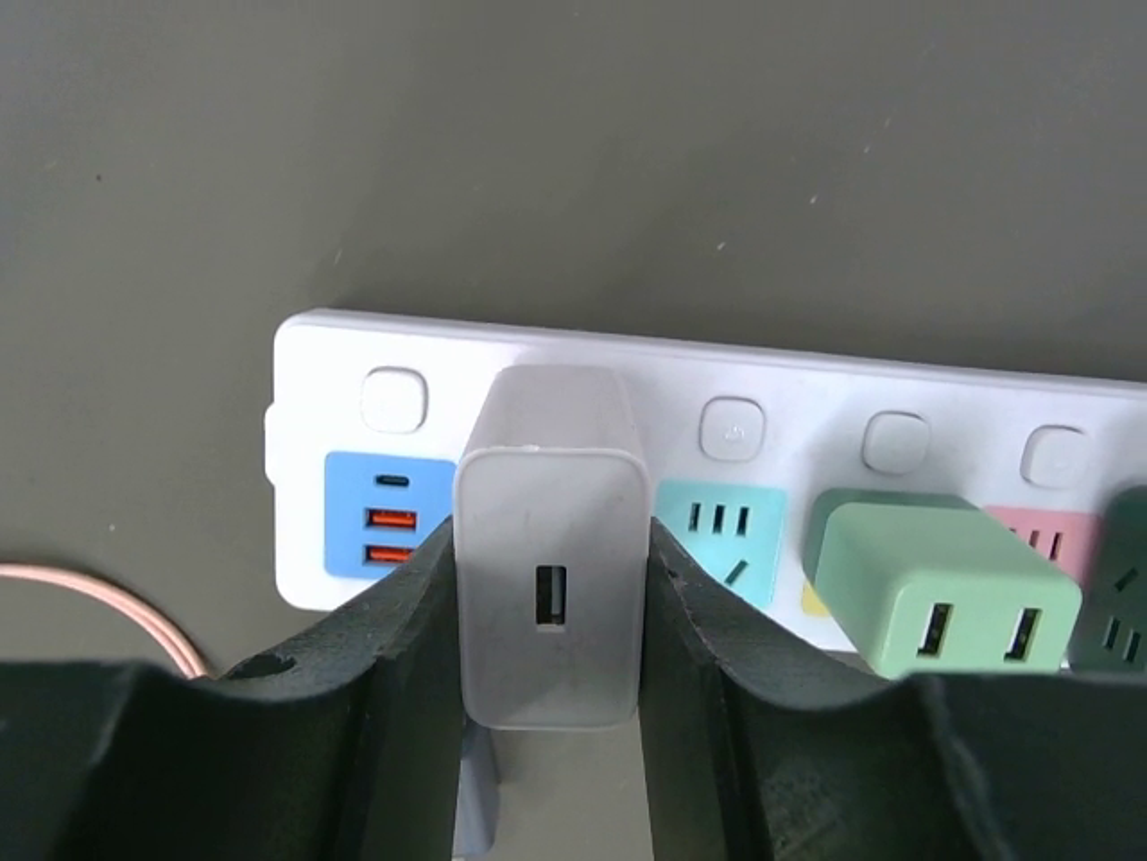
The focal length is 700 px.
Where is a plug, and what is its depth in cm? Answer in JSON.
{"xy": [929, 583], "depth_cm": 13.6}
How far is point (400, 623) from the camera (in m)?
0.089
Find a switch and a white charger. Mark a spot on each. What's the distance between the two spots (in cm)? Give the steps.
Switch: pixel (391, 402), depth ≈ 17.2 cm
White charger: pixel (551, 483), depth ≈ 11.1 cm
Offset in the image plane ≈ 4.4 cm
Depth offset = 17.2 - 11.1 = 6.1 cm
Straight-line distance = sqrt(offset in the image plane^2 + depth offset^2) = sqrt(4.4^2 + 6.1^2) = 7.5 cm
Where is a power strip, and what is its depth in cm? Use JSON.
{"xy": [750, 431], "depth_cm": 17.3}
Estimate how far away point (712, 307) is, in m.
0.195
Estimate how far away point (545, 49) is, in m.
0.180
